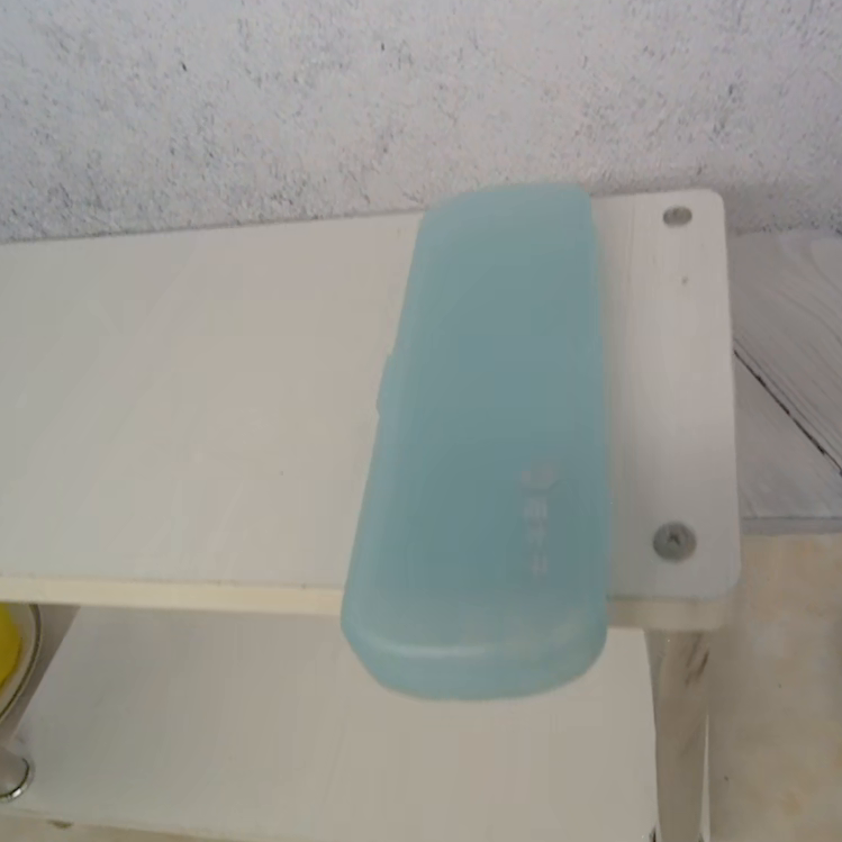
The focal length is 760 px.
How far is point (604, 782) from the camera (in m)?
0.462
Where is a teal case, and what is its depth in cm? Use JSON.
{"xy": [481, 554], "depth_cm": 21.0}
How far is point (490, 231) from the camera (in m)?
0.307
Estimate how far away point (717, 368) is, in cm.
26.4
